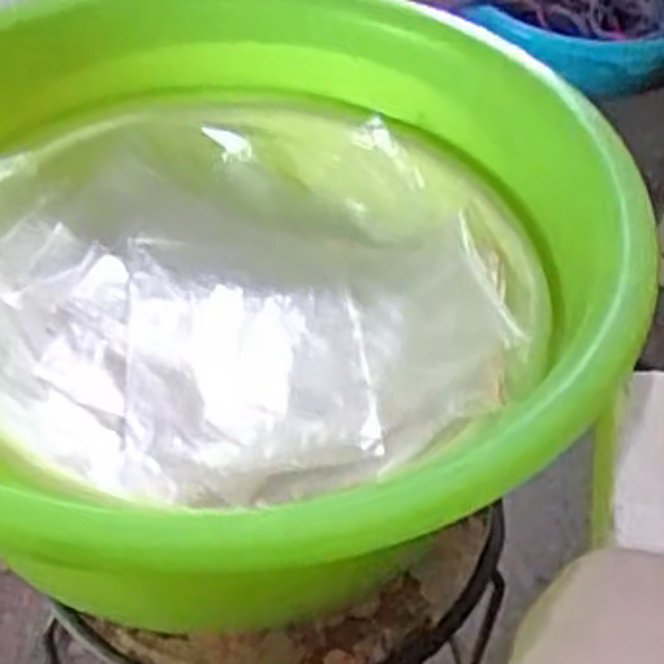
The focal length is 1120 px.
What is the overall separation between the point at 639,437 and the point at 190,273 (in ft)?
1.03

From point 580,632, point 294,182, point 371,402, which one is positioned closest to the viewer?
point 580,632

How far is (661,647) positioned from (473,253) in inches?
11.02

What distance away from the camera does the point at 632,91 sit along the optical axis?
1634 mm

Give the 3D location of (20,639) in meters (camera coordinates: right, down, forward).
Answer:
(-0.260, 0.257, 0.925)

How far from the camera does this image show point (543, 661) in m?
0.45

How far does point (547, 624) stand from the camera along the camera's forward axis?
469 mm

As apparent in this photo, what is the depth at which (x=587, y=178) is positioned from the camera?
715 millimetres

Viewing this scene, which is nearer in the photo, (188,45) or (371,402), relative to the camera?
(371,402)

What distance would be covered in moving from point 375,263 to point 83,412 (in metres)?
0.22

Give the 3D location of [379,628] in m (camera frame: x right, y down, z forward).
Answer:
(0.026, 0.167, 0.633)

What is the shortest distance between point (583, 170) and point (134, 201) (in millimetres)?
291

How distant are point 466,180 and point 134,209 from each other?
0.22m

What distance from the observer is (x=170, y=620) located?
612mm

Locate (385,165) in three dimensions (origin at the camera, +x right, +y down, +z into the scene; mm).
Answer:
(35, -110, 747)

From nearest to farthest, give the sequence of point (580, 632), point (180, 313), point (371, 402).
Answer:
point (580, 632) < point (371, 402) < point (180, 313)

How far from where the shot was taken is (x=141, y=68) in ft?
2.55

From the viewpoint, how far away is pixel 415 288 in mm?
690

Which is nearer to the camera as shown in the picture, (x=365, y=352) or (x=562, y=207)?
(x=365, y=352)

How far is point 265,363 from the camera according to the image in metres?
0.67

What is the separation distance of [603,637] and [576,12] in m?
1.25

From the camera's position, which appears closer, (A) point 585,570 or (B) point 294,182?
(A) point 585,570

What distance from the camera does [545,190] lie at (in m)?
0.74
